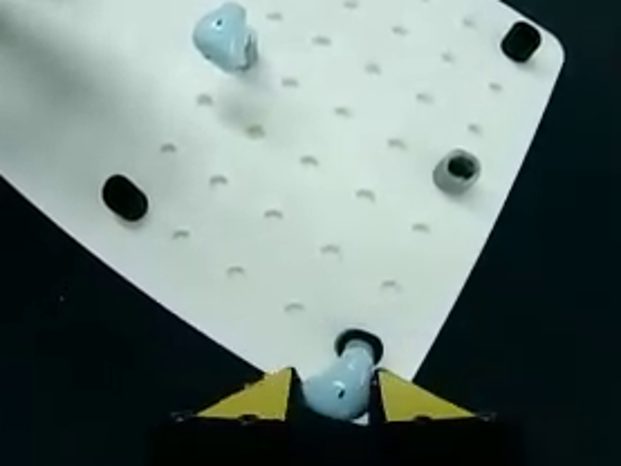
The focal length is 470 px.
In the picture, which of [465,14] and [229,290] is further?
[465,14]

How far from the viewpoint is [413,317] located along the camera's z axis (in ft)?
0.448

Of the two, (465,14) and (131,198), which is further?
(465,14)

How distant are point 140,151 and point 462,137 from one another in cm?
10.5

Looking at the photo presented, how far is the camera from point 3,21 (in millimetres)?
150

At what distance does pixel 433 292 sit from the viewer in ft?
0.453

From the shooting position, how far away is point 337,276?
0.452 feet

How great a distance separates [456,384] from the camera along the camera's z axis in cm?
14.0

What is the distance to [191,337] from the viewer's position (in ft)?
0.463

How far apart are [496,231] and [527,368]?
48 mm

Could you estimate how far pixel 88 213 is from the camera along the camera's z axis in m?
0.138

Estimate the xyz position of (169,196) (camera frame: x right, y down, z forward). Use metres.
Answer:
(-0.043, -0.011, 0.140)

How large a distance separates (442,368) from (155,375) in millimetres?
90

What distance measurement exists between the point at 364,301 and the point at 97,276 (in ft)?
0.279

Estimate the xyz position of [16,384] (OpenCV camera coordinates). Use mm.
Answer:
(-102, 54, 135)

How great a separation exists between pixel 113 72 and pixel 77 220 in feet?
0.172

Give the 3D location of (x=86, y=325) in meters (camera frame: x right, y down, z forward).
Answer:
(-0.073, 0.031, 0.140)

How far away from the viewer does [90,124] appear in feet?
0.470

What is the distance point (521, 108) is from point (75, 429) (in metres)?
0.189

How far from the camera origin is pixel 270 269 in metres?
0.137
